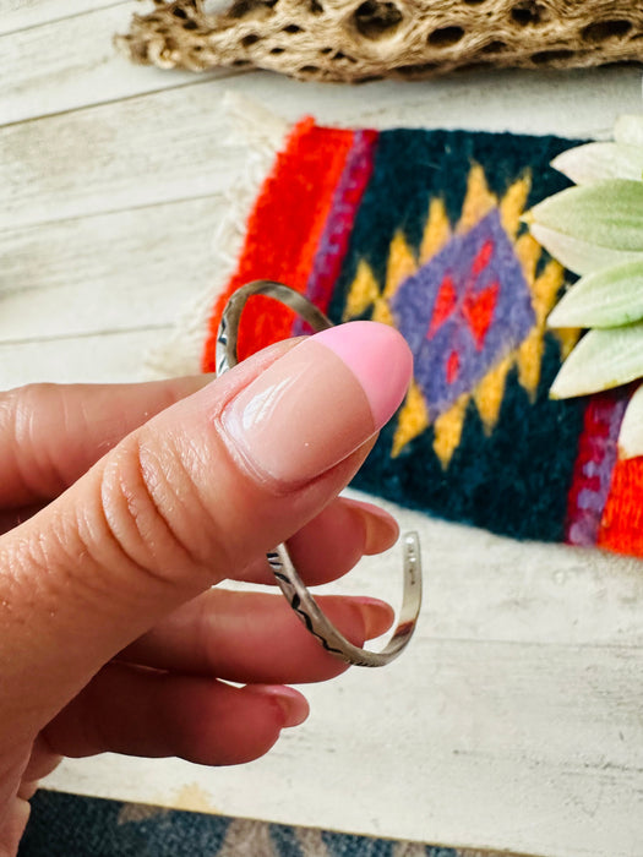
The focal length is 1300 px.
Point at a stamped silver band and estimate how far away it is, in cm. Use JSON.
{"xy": [279, 552], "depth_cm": 16.5}
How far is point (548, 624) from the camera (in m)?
0.211
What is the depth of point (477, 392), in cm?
22.1
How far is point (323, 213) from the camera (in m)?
0.242
